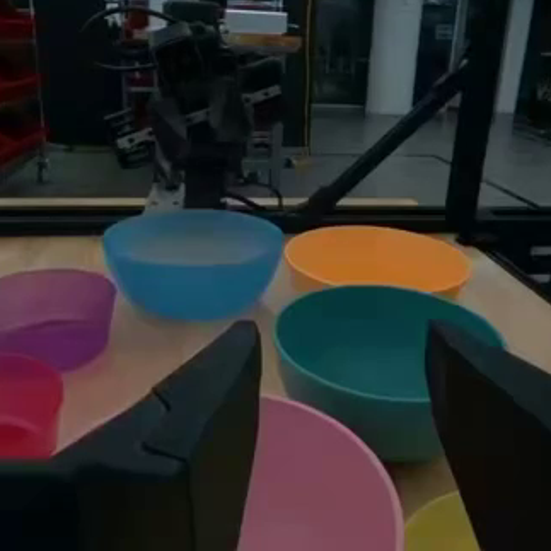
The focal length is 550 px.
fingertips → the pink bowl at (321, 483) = 7.3 in
